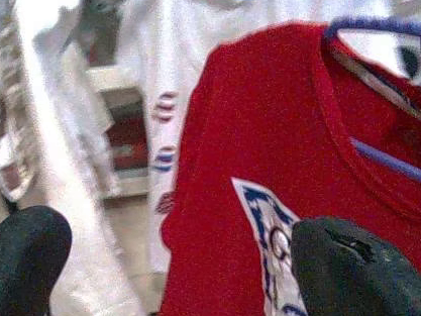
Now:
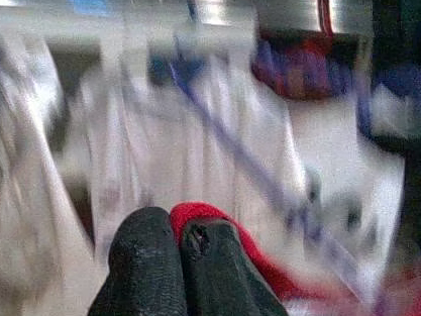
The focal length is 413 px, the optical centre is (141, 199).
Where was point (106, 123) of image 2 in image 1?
[157, 20]
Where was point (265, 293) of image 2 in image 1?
on the gripper
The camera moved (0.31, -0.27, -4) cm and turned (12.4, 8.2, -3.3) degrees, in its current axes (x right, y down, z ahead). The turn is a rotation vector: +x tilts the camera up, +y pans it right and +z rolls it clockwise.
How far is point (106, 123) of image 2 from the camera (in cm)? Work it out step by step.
Match in image 1: (157, 20)
Lens distortion: small
With the camera's turn undone = (157, 20) rotated by (-12.4, -8.2, 3.3) degrees = (106, 118)
Shift in y = 118 - 123 = -5 px, too small to triangulate
Depth by eye ≈ 68.7 cm
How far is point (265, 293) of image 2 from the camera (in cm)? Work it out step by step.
Match in image 1: it moves with the camera, so can't triangulate
Depth by eye ≈ 6.8 cm
